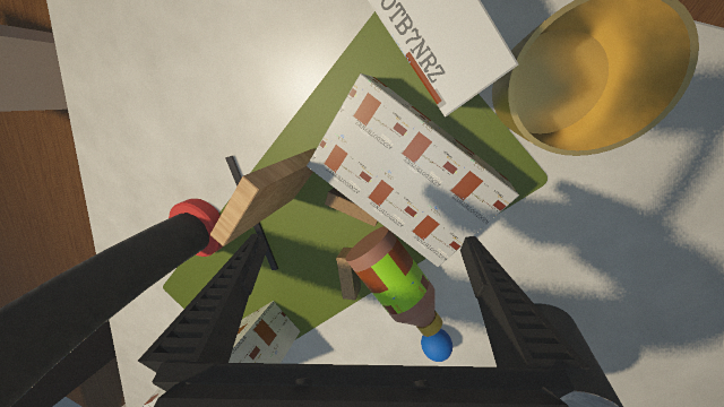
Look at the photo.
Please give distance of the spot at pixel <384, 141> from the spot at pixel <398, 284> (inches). about 6 in
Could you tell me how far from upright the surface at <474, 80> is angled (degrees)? about 90 deg
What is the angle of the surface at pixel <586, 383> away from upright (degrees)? about 0 deg
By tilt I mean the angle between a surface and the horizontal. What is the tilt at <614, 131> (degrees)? about 89 deg
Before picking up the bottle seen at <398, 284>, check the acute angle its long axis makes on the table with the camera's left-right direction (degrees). about 51 deg
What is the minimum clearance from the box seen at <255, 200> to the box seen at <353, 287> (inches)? about 4 in
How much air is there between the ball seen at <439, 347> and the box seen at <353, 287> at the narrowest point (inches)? about 4 in
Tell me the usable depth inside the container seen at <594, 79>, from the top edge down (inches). about 3 in
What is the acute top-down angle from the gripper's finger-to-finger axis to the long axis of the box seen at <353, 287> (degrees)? about 83 deg
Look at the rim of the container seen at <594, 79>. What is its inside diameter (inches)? about 3 in
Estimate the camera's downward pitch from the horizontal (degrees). about 63 deg
